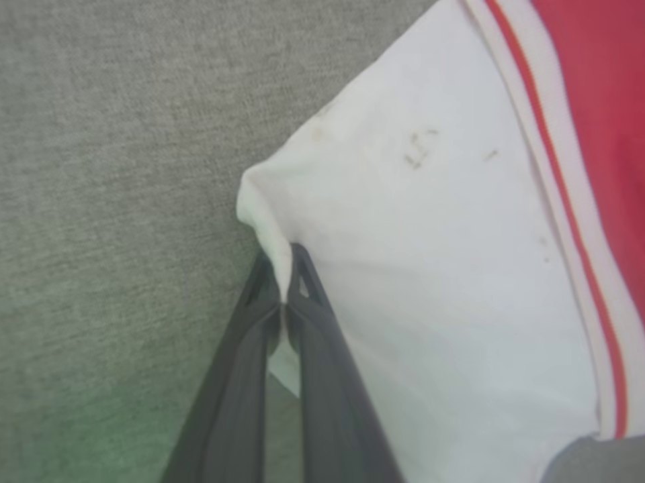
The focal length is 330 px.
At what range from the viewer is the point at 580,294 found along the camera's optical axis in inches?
4.82

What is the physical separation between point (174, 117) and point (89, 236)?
39mm

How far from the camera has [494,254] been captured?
0.115 m

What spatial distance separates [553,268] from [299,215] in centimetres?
9.3

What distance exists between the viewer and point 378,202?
102mm

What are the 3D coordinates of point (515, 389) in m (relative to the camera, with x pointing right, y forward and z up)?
(0.065, 0.115, -0.050)

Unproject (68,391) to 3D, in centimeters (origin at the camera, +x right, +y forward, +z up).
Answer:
(-6.6, 8.0, -4.0)

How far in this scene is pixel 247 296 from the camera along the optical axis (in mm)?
80

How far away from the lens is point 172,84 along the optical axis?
0.085 meters

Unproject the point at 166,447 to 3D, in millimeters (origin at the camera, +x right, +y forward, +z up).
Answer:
(-43, 87, -57)

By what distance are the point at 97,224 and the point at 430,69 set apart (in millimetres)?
110

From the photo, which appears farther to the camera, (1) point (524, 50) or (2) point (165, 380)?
(1) point (524, 50)

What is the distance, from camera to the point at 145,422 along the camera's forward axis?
0.280ft

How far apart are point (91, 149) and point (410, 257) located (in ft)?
0.316

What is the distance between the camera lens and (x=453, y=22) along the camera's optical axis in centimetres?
10.7

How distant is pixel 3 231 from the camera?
0.246ft

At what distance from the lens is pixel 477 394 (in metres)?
0.113

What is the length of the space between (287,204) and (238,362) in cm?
4.6

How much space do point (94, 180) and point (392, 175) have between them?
0.085 meters

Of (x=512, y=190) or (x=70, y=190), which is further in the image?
(x=512, y=190)

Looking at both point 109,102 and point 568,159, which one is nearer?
point 109,102
